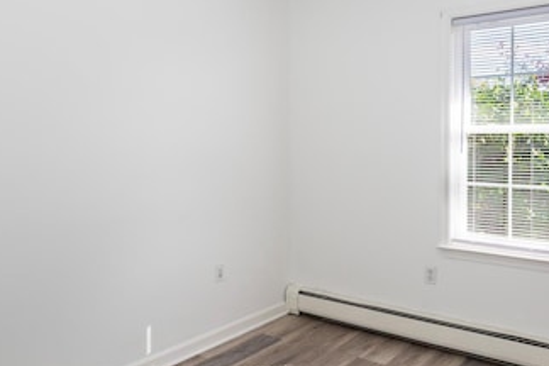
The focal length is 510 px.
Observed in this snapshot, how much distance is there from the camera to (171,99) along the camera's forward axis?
10.5 feet

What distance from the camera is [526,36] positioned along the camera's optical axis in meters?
2.95

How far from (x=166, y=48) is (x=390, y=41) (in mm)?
1537

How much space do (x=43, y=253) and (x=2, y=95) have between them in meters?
0.78

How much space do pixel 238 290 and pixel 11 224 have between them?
1675mm

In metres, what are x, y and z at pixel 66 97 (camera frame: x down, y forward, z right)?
(-0.45, 2.67, -1.06)

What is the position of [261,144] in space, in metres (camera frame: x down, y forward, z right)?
(-0.30, 3.87, -0.09)

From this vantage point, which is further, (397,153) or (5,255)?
(397,153)

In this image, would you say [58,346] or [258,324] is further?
[258,324]

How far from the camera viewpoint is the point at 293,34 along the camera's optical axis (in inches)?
158

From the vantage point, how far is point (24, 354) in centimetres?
260

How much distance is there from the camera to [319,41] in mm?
3871

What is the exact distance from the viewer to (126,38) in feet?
9.54

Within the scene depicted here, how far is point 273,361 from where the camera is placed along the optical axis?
3259 millimetres

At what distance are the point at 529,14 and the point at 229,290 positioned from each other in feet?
8.78

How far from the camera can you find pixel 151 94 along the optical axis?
307 centimetres

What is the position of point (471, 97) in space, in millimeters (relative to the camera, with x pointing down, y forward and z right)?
(-567, 3208, 1304)

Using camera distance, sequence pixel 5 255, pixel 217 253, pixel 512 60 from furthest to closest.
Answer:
1. pixel 217 253
2. pixel 512 60
3. pixel 5 255

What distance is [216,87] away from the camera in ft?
11.4

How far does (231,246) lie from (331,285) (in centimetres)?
85

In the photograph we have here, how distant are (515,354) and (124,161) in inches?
100

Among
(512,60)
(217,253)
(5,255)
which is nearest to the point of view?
(5,255)

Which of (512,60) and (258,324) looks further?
(258,324)
